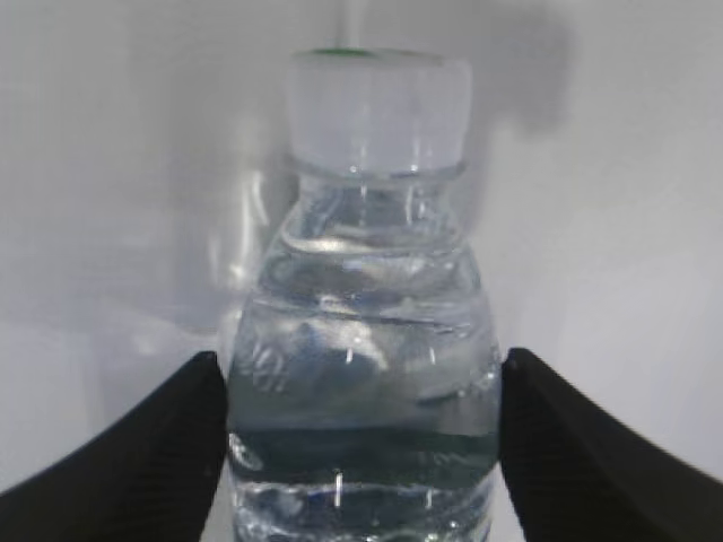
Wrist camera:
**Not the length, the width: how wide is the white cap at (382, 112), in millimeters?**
Roughly 27 millimeters.

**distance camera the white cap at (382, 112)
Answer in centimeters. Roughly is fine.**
Looks like 12 centimeters.

